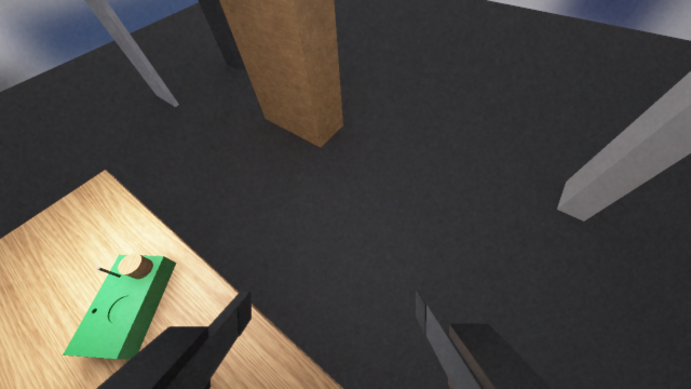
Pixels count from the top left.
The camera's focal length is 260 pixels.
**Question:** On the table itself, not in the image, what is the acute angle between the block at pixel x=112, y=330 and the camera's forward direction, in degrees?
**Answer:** 7

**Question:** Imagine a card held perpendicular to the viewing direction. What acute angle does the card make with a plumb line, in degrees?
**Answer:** 56

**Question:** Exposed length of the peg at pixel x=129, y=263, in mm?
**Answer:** 35

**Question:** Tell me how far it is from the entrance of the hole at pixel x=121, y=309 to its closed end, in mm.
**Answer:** 4

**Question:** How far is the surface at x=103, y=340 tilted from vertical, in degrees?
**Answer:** 90

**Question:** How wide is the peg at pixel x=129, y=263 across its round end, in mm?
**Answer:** 42

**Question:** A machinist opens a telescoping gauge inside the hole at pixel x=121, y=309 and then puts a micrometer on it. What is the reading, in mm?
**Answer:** 49

